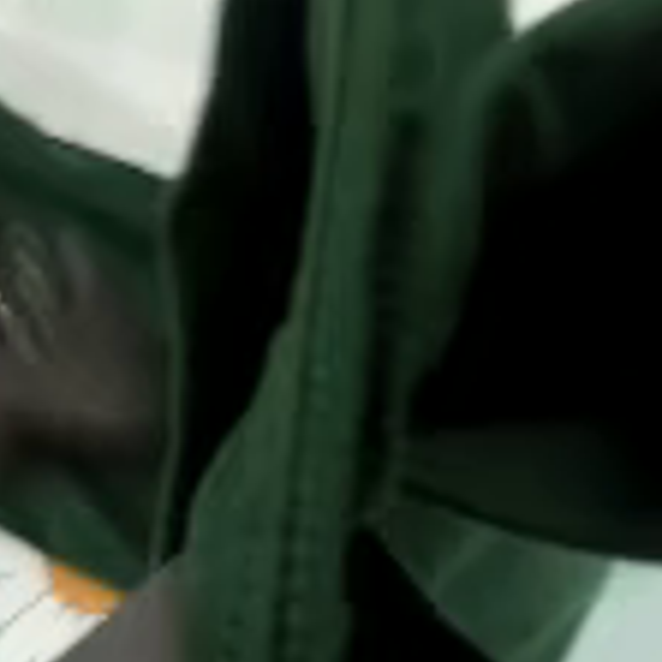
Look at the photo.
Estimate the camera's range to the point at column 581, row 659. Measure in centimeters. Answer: 43.8 centimeters or so.
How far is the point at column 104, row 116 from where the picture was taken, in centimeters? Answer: It's roughly 46.5 centimeters from the lens.
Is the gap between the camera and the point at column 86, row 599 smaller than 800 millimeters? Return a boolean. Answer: True
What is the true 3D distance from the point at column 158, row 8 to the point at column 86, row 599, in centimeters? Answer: Best guess: 20.7 centimeters.
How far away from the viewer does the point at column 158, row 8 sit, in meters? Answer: Roughly 0.456 meters.
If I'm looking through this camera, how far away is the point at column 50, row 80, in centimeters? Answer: Depth: 46.9 centimeters.
